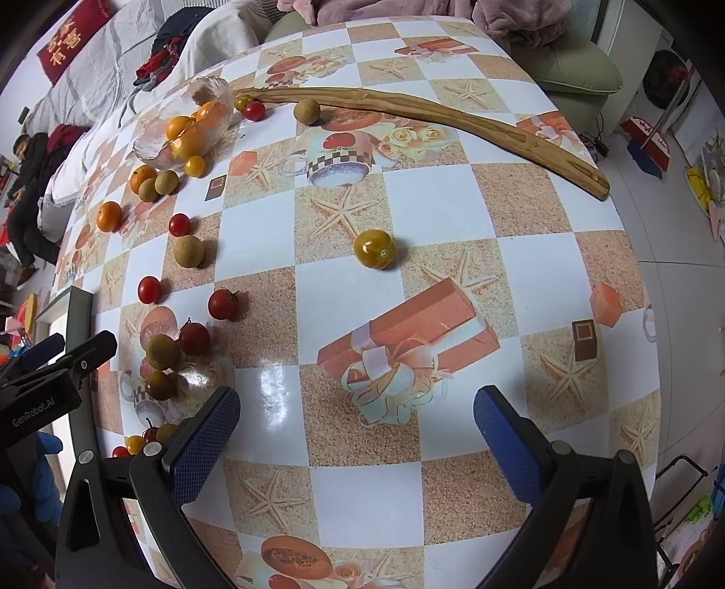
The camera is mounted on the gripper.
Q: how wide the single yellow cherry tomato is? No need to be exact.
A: 2 cm
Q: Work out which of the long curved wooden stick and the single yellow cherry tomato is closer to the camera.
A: The single yellow cherry tomato
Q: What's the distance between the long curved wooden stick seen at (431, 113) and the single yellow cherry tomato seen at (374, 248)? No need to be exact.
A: 14 cm
